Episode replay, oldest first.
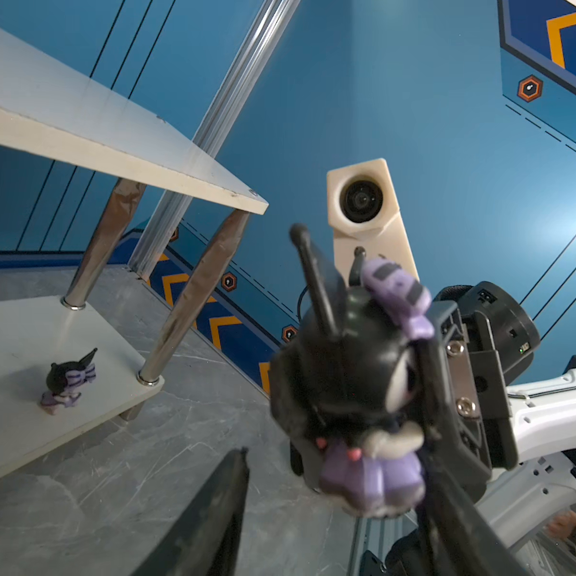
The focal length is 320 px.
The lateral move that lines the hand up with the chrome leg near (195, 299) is 169 mm to the left.
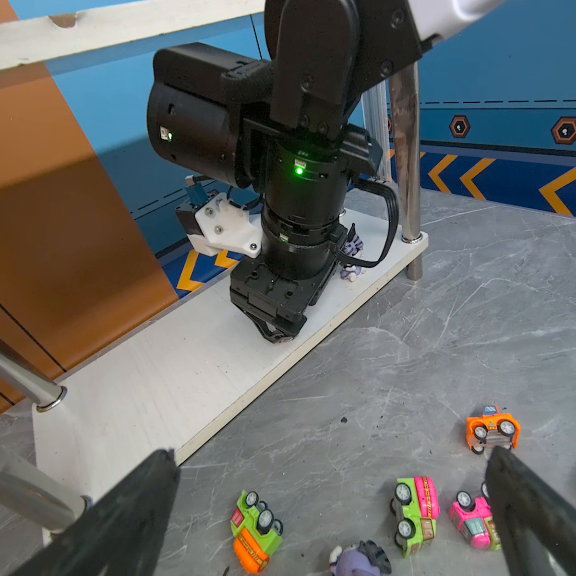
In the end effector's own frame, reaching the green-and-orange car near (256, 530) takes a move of 58 mm to the left, 202 mm down and 91 mm forward.
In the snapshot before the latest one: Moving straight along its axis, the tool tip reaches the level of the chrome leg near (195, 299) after 304 mm.
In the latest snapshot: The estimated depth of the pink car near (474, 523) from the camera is 242 mm.
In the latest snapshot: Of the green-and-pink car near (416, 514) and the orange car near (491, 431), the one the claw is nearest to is the green-and-pink car.
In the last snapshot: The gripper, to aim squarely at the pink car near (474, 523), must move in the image down.
